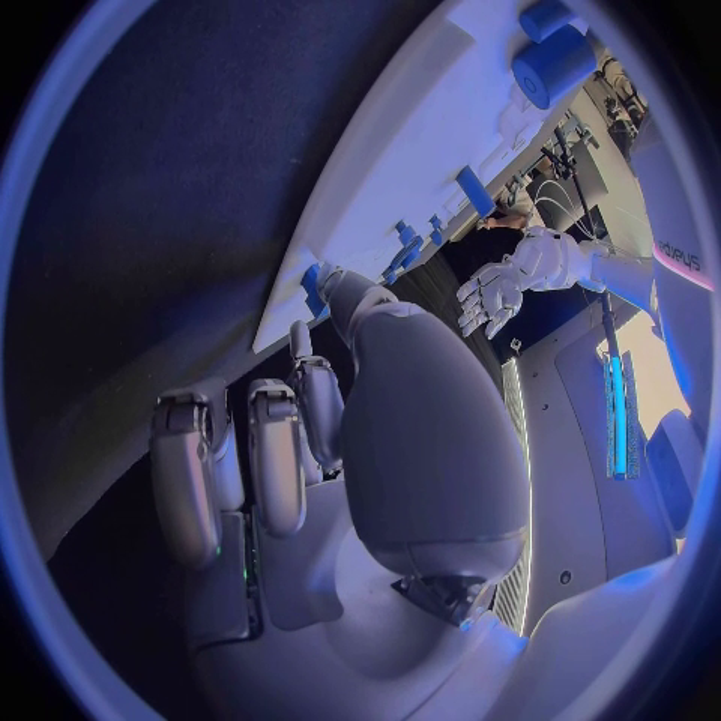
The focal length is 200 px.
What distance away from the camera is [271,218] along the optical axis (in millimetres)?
80

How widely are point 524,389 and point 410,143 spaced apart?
9.737ft

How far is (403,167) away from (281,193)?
0.06 metres

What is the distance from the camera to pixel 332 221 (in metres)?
0.09

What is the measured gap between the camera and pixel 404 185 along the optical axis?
95mm

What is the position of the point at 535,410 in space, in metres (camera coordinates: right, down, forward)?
(2.010, 0.448, 1.703)

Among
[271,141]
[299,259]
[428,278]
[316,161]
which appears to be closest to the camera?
[271,141]

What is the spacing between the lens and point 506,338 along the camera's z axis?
9.068ft

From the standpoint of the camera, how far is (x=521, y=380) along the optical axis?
2.22 m

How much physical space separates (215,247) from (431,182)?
13.5 cm

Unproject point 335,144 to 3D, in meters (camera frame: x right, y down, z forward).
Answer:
(-0.008, -0.075, 0.069)

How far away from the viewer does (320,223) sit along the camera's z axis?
3.52 inches

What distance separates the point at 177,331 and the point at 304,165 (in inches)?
3.46

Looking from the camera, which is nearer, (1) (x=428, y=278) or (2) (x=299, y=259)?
(2) (x=299, y=259)

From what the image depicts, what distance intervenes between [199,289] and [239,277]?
24 millimetres

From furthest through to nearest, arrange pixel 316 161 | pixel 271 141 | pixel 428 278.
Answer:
pixel 428 278 > pixel 316 161 > pixel 271 141

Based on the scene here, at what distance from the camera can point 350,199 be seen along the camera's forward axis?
0.256 ft

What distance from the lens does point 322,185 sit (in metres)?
0.08

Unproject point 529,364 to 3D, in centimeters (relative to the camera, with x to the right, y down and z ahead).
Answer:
(252.8, 4.2, 229.8)

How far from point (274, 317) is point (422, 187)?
5.30 inches

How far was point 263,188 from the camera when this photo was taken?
0.06m

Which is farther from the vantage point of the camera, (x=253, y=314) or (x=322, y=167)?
(x=253, y=314)
